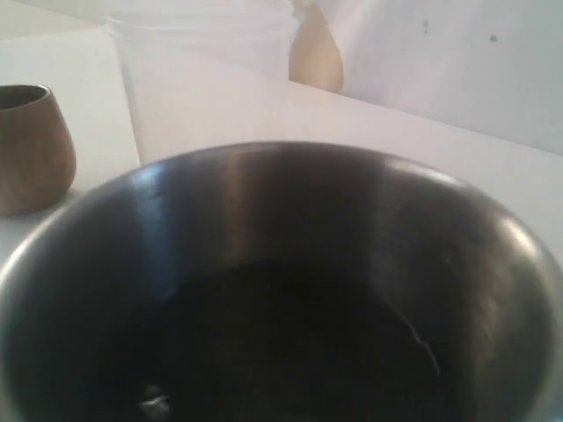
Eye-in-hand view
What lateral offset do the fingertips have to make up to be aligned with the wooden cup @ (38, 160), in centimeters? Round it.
left 16 cm

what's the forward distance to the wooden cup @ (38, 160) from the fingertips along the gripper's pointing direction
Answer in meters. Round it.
0.18 m

